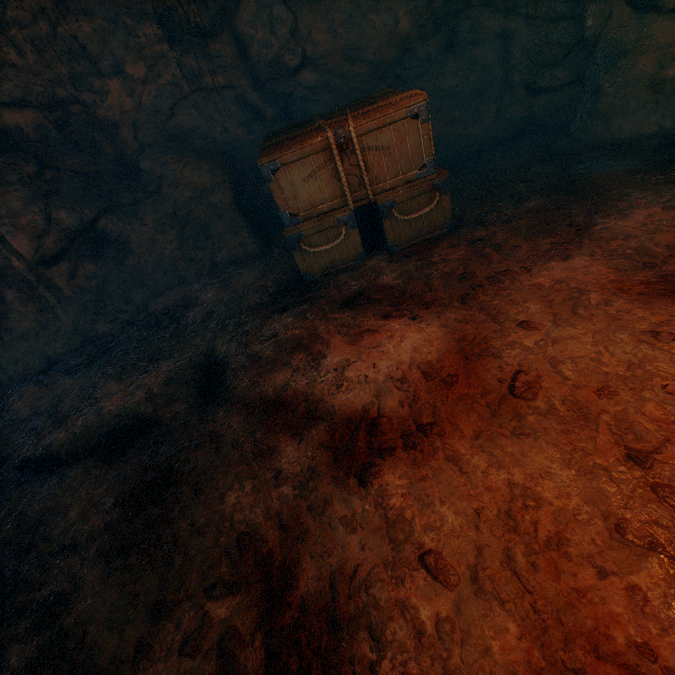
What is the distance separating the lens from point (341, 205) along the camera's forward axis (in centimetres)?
434

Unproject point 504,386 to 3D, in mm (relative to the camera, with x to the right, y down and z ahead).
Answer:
(1309, 384, 2643)

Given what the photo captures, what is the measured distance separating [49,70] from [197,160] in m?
2.31

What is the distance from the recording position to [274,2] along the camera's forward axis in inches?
233

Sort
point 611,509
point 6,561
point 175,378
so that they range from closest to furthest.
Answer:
point 611,509 < point 6,561 < point 175,378

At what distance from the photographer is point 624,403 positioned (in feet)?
7.30

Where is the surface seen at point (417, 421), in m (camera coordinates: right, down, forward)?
(0.63, 0.67, 2.69)

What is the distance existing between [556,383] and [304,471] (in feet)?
6.66

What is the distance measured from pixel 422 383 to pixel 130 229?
20.8ft

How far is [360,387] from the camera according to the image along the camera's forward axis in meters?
3.04

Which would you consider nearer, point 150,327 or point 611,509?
point 611,509

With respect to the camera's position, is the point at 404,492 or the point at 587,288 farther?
the point at 587,288

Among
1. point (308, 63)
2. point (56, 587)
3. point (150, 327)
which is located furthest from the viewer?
point (308, 63)

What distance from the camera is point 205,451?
315cm

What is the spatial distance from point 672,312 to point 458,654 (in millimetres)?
2849

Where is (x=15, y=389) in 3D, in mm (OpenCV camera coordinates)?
(-5049, 818, 5289)

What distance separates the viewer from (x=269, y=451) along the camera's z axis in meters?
2.96

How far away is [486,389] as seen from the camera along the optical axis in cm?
271

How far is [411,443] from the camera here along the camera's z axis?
8.30ft

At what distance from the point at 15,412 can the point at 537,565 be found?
20.9 ft

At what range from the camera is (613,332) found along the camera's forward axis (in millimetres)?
2613

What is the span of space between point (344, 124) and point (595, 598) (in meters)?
4.48
